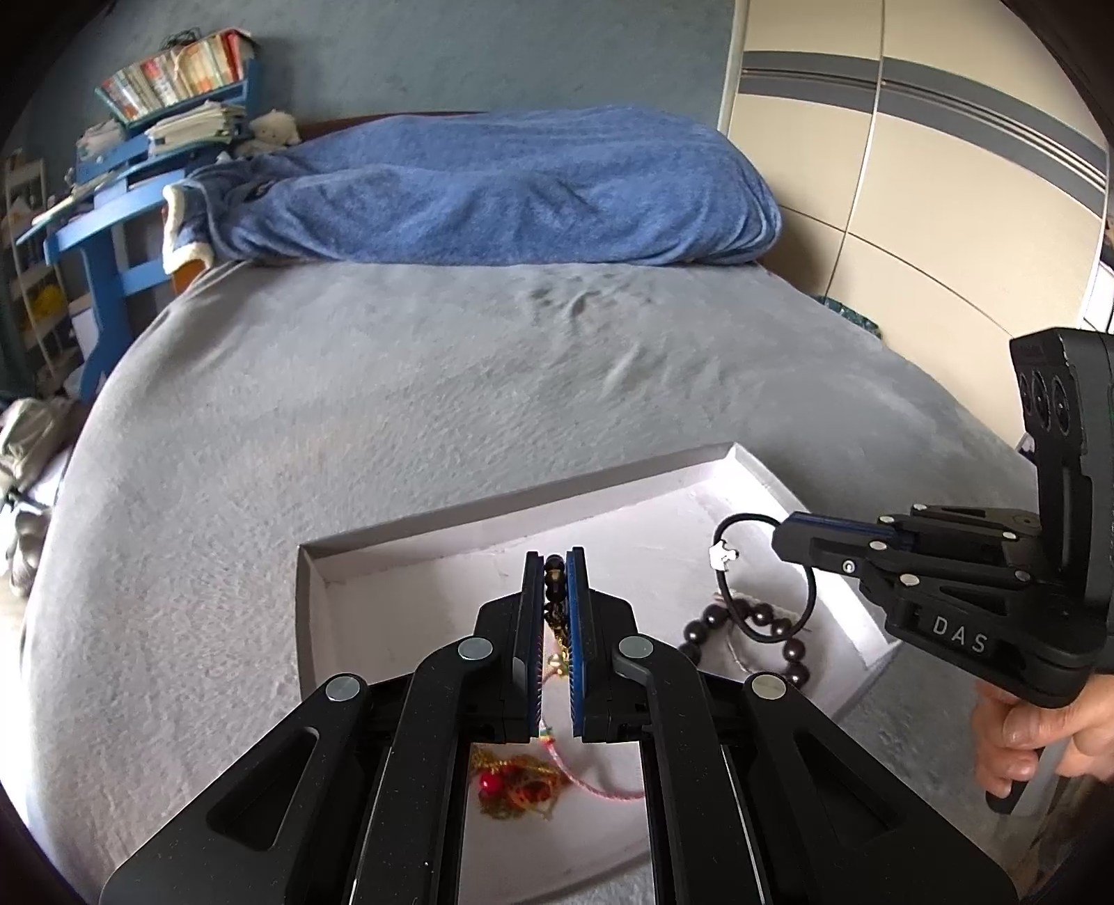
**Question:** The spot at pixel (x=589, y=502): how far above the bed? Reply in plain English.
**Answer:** Relative to the bed, the height of the spot at pixel (x=589, y=502) is 1.7 centimeters.

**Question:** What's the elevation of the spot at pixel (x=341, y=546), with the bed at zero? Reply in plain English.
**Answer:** Measured up from the bed, the spot at pixel (x=341, y=546) is at 2.9 centimeters.

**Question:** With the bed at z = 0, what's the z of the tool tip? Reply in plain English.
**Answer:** The tool tip's height over the bed is 9.5 centimeters.

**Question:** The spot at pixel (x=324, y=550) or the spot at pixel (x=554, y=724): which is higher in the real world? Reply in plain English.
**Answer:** Of the spot at pixel (x=324, y=550) and the spot at pixel (x=554, y=724), the spot at pixel (x=324, y=550) is higher.

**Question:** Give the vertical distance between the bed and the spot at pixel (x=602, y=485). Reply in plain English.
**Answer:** Relative to the bed, the height of the spot at pixel (x=602, y=485) is 2.8 centimeters.

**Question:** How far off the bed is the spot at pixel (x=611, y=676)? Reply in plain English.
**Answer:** Relative to the bed, the height of the spot at pixel (x=611, y=676) is 13.0 centimeters.

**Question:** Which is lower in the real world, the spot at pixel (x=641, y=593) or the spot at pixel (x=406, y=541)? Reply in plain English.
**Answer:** The one that's lower is the spot at pixel (x=641, y=593).

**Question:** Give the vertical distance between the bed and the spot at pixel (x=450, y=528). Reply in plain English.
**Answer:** The spot at pixel (x=450, y=528) is 2.4 centimeters above the bed.

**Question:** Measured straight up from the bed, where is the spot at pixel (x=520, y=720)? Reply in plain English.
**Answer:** Relative to the bed, the height of the spot at pixel (x=520, y=720) is 13.1 centimeters.

